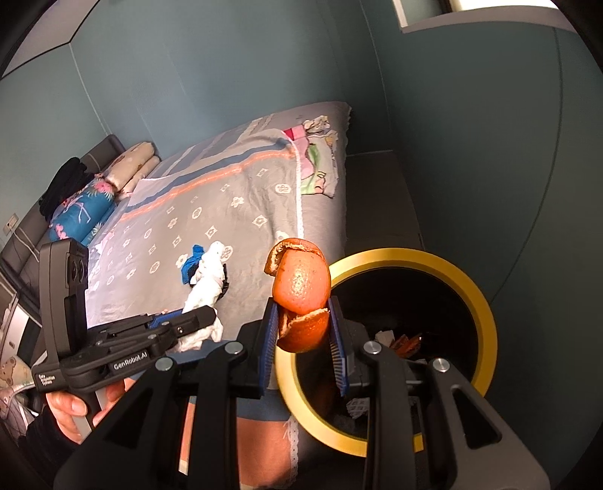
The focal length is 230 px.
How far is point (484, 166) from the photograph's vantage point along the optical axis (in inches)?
12.05

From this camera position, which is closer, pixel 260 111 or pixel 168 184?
pixel 168 184

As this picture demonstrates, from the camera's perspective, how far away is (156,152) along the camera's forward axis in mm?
1886

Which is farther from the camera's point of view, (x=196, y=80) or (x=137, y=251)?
(x=196, y=80)

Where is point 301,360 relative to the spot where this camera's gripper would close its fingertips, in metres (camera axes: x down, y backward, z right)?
(0.116, -0.152, -0.002)

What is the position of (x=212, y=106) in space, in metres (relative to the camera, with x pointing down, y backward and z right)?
(-1.111, -1.525, -0.723)

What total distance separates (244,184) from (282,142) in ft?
0.766

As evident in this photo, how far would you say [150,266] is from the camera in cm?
63.3

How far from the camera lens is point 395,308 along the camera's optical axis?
372mm

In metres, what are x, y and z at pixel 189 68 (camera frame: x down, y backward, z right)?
(-1.387, -1.264, -0.892)

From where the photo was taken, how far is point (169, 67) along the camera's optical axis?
4.056 ft

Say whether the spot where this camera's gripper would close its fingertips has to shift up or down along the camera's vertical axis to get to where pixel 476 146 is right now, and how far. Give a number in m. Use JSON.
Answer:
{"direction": "up", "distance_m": 0.222}

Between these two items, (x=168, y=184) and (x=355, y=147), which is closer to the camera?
(x=168, y=184)

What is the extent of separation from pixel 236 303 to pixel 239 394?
38.0 cm

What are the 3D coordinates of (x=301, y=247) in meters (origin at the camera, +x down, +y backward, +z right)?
(0.001, -0.126, 0.000)

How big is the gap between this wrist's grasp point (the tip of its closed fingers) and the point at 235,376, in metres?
0.069

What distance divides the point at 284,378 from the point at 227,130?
1.911 metres

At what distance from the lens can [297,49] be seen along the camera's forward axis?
113.5cm

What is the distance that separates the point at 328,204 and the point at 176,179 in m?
0.785

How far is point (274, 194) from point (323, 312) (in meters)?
0.521

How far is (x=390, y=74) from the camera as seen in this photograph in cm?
93.2

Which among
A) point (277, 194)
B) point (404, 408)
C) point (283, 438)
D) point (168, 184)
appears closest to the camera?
point (404, 408)

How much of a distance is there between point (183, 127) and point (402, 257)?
2114mm

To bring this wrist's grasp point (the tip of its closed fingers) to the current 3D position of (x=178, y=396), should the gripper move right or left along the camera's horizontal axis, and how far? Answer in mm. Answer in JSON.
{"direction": "left", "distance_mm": 42}

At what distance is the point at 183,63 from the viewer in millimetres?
1222

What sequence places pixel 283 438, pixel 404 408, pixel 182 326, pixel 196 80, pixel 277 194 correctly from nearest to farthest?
1. pixel 404 408
2. pixel 182 326
3. pixel 283 438
4. pixel 277 194
5. pixel 196 80

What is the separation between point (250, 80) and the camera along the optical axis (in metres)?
1.343
